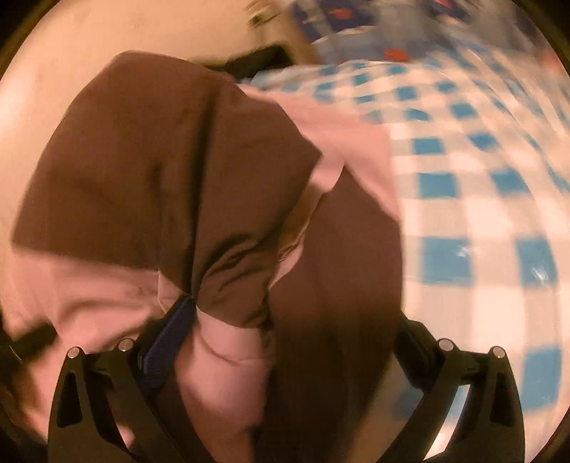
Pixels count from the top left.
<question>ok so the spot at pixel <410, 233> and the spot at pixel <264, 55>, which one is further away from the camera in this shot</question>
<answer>the spot at pixel <264, 55></answer>
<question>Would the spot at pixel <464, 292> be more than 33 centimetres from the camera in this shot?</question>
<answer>no</answer>
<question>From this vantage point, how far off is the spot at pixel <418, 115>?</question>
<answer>32.6 centimetres</answer>
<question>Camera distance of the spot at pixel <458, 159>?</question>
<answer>23.1 centimetres</answer>
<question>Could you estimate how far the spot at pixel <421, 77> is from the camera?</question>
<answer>35.8 centimetres</answer>
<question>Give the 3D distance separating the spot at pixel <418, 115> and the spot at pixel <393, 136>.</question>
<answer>9.6 centimetres</answer>
